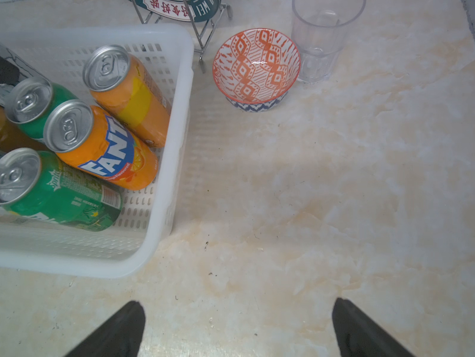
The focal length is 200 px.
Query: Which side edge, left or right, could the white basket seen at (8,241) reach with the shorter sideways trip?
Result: left
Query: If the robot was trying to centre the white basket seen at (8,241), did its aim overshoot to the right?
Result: yes
